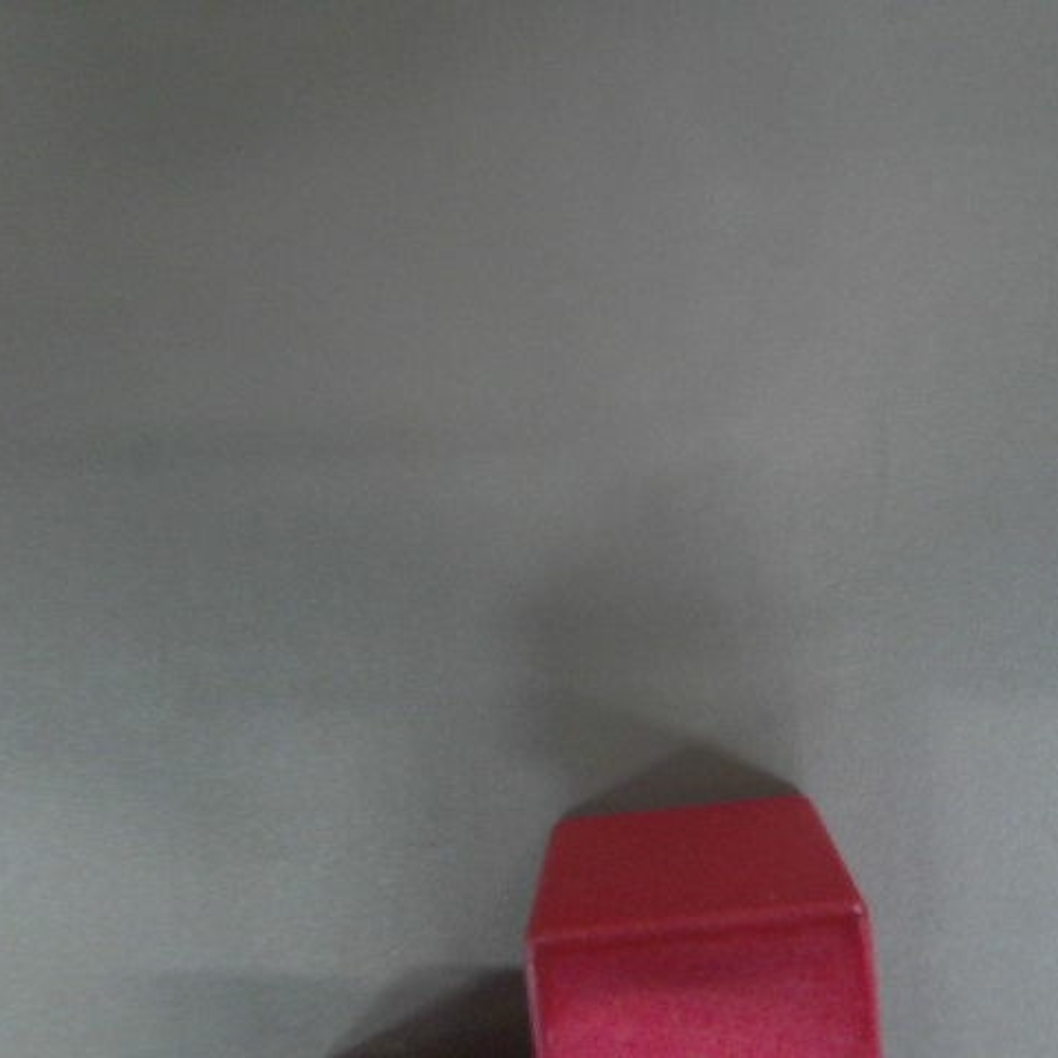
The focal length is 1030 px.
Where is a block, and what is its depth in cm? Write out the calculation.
Position in the image: (702, 931)
Endpoints: (530, 926), (867, 926)
Size in the image = 867 - 530 = 337 px
True size ≈ 4.6 cm
Distance = focal length × true size / size in the image = 1030 × 4.6 / 337 = 14.1 cm
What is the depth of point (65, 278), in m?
0.185
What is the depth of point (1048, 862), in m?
0.197
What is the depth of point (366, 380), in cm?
18.8
